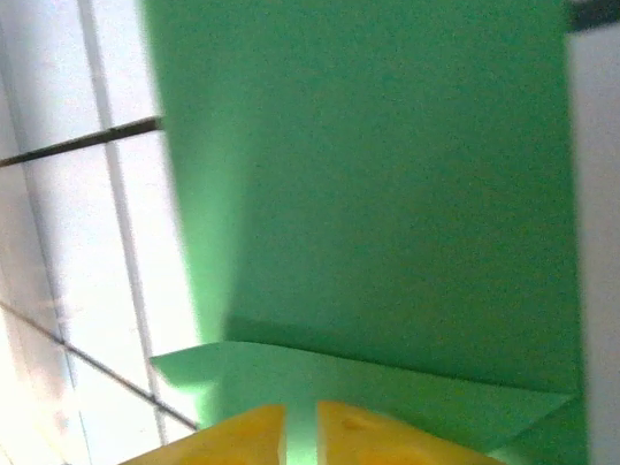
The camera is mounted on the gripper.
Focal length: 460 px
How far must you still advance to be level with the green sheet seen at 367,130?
Roughly 1.4 cm.
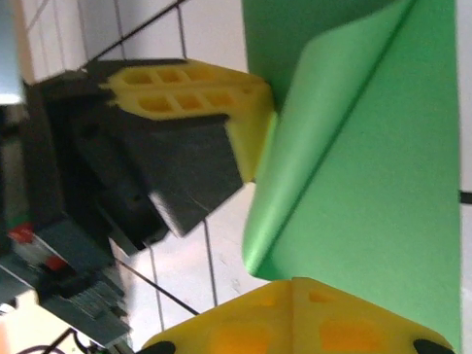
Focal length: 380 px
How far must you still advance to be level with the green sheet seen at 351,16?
Roughly 7.1 cm.
